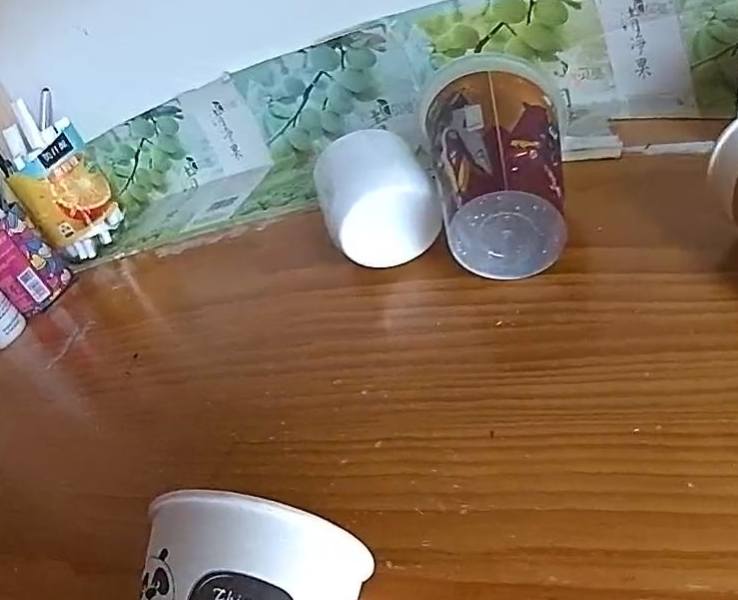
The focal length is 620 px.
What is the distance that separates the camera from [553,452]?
21.4 centimetres

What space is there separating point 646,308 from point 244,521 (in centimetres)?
19.3

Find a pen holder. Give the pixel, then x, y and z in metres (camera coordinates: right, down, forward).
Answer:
(9, 262), at (-0.341, -0.056, 0.529)

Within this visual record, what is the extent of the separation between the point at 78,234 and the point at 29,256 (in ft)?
0.18

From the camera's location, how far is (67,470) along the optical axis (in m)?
0.33

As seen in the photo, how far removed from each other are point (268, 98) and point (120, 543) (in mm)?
405

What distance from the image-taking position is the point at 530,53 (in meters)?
0.44

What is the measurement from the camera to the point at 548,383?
24.1cm

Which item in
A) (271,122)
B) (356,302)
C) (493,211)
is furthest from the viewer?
(271,122)

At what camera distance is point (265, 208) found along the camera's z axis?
0.49 m

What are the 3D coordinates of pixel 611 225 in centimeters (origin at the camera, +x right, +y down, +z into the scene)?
(12.6, -4.4, 31.1)

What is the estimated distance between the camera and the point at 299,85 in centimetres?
51.7

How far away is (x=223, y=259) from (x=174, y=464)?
7.68 inches

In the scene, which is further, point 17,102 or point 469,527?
point 17,102

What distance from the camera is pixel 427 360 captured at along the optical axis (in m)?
0.28

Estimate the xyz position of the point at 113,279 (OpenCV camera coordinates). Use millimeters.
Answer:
(-226, -27, 526)

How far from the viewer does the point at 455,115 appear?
1.031 feet

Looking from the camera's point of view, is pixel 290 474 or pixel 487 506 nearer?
pixel 487 506
